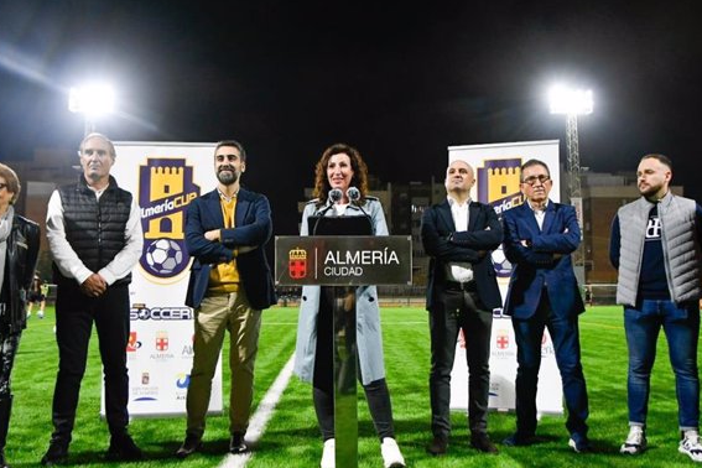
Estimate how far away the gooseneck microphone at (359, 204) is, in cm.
396.3
